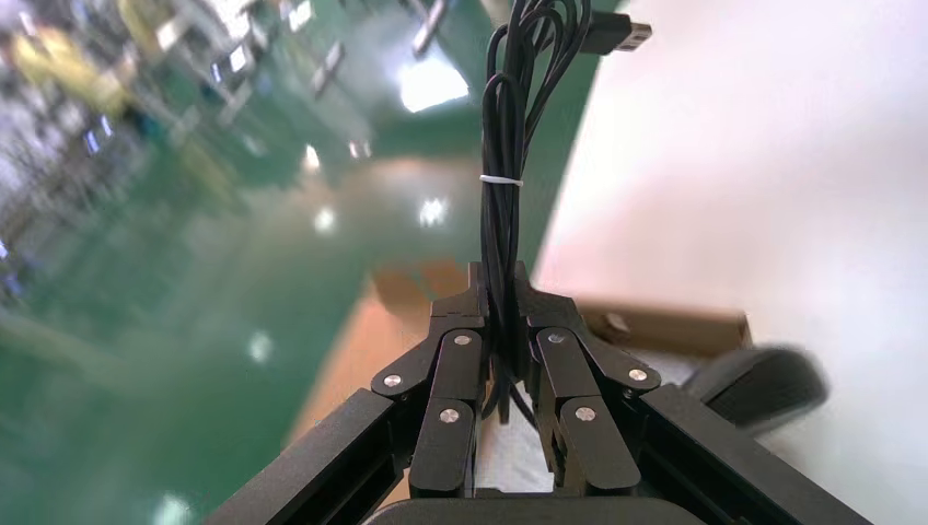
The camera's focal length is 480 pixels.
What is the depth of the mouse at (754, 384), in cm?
26.0
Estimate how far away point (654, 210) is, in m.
0.418
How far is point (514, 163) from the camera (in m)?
0.139
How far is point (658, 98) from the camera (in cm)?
48.9
